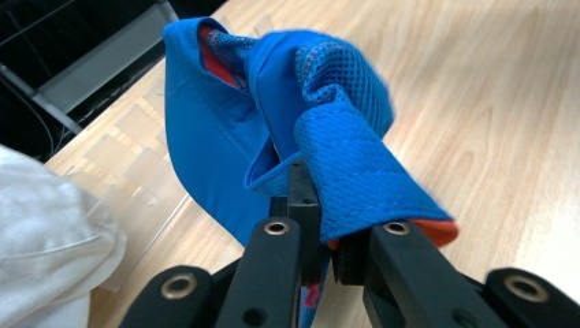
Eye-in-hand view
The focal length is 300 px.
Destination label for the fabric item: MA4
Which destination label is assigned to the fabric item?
The label is MA4.
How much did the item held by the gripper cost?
The photo cannot show its price.
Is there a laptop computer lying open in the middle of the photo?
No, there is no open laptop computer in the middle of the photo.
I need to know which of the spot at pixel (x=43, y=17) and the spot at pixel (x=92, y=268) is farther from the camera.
spot at pixel (x=43, y=17)
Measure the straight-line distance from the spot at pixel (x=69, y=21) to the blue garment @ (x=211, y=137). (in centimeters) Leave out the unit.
197
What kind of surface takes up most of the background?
The background is mostly a light surface with a wood-grain pattern.
